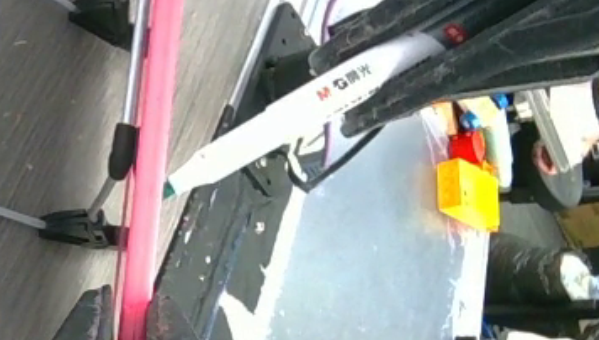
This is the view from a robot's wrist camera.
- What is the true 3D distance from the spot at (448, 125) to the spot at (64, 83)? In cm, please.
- about 71.4 cm
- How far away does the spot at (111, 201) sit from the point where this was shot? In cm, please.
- about 46.8 cm
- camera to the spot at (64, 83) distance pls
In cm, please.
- about 45.1 cm
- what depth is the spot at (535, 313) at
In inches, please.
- about 138.8 in
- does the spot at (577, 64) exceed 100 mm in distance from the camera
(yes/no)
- yes
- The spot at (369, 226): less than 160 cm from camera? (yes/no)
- yes
